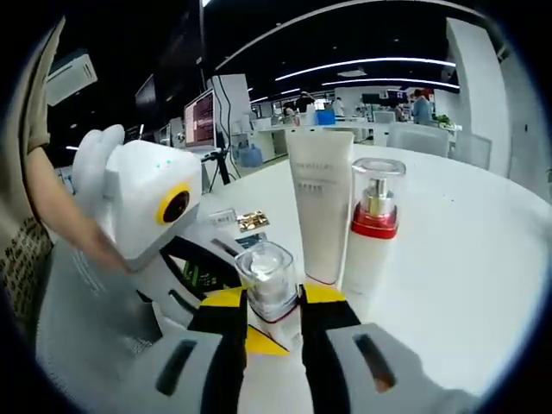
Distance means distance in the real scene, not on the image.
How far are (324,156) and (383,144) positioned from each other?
2217 mm

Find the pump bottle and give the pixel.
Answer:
(373, 224)

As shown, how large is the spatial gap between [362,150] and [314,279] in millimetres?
841

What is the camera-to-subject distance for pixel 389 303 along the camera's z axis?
0.536 ft

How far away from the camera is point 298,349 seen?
14.3 cm

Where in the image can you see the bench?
(466,250)

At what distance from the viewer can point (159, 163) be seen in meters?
0.08

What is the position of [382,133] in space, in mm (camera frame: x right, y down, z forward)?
(1315, -895, 1790)

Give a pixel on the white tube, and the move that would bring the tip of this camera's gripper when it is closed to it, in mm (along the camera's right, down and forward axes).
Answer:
[321,203], offset (27, -58, 17)

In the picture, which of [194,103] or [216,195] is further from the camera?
[194,103]

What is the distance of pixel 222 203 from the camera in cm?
50.6

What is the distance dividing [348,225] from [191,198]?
12.0 cm

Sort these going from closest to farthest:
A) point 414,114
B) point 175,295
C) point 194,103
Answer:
point 175,295 < point 194,103 < point 414,114

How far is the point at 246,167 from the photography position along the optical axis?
346.7 centimetres

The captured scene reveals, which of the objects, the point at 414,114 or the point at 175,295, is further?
the point at 414,114

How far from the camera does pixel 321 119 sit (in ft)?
8.46

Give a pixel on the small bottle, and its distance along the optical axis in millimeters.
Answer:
(269,280), 89 millimeters

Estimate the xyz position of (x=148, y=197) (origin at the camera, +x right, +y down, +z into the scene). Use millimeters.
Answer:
(-60, -5, 72)

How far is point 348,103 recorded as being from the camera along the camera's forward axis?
14.387ft

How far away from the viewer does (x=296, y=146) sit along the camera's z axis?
0.461 feet

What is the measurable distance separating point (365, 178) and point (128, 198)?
142mm
